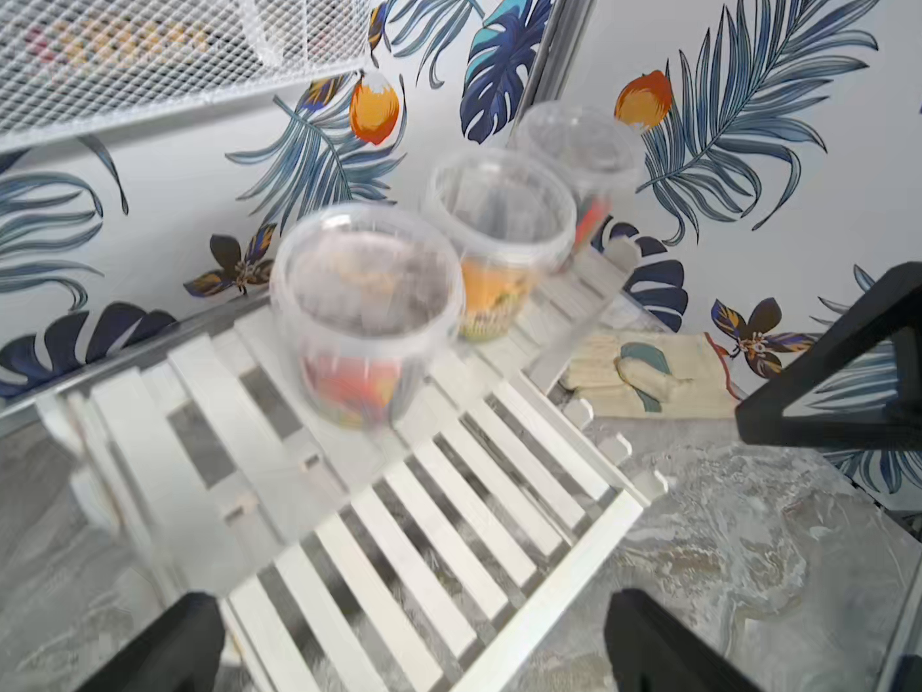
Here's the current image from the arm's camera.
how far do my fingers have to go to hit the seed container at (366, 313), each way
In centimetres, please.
1.7 cm left, 3.6 cm up, 8.0 cm forward
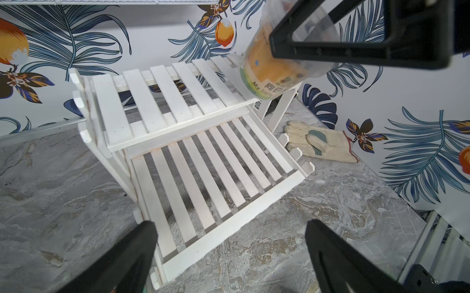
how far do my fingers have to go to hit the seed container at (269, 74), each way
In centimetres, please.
3.8 cm right, 6.7 cm up, 10.9 cm forward
